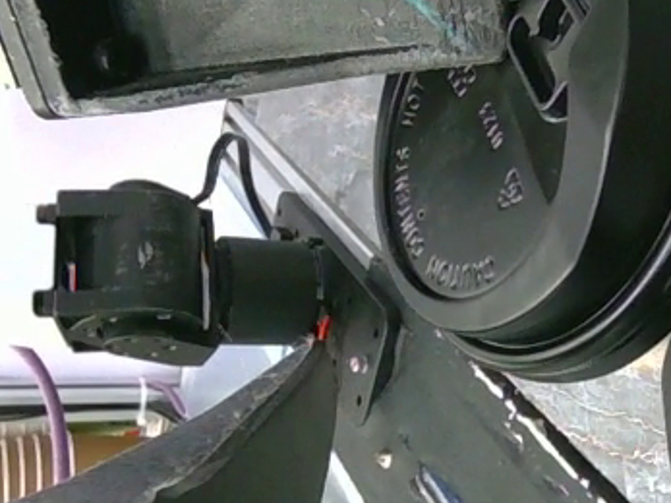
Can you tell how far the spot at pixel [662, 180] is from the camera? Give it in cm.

10.7cm

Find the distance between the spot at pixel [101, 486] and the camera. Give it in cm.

9.0cm

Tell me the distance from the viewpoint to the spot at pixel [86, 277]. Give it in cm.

43.6cm

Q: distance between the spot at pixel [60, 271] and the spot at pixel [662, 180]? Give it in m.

0.372m

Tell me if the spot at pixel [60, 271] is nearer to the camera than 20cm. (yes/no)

No

